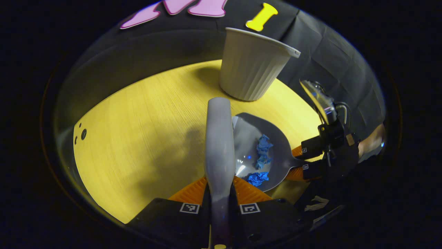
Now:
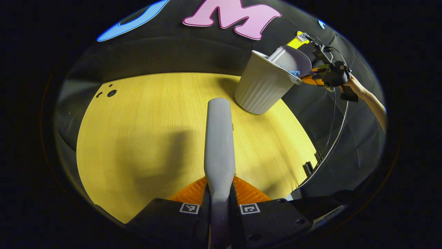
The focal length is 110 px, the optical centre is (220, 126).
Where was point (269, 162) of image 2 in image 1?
hidden
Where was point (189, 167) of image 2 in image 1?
hidden
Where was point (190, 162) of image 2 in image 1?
hidden
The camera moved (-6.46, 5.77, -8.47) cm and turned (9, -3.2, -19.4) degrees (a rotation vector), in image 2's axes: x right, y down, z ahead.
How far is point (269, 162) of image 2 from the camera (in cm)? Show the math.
In image 1: hidden, so can't triangulate
Depth ≈ 33.6 cm
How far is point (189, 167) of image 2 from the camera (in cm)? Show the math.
In image 1: hidden, so can't triangulate
Depth ≈ 25.6 cm
